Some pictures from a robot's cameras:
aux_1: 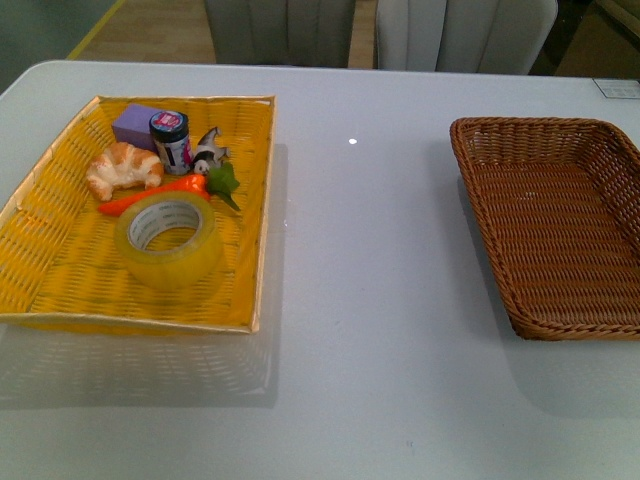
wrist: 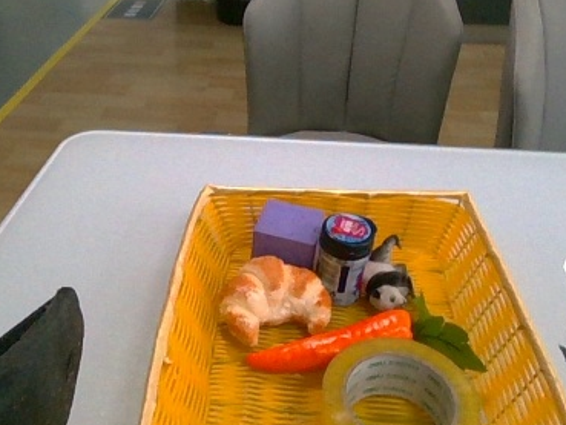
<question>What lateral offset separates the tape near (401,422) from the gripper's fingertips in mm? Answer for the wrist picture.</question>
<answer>Right 96 mm</answer>
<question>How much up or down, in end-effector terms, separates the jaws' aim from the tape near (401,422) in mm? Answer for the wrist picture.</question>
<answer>Down 323 mm</answer>
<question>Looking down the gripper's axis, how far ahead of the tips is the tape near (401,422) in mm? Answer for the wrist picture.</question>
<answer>Roughly 239 mm</answer>
